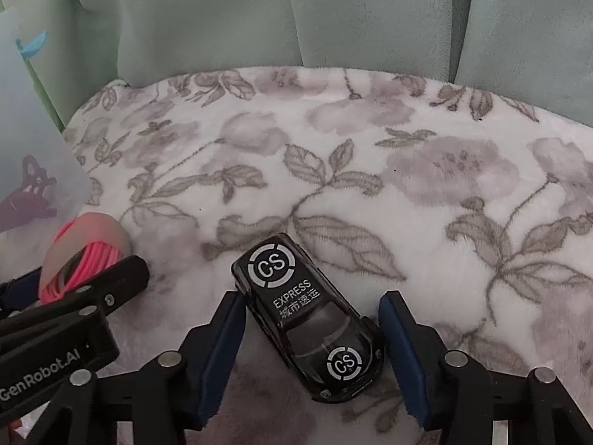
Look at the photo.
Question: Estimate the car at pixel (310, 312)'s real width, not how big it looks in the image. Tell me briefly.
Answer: Roughly 29 millimetres.

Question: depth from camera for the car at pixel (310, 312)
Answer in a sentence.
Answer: I'd say 100 millimetres.

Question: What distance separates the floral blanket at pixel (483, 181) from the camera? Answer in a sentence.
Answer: The camera is 145 millimetres from the floral blanket at pixel (483, 181).

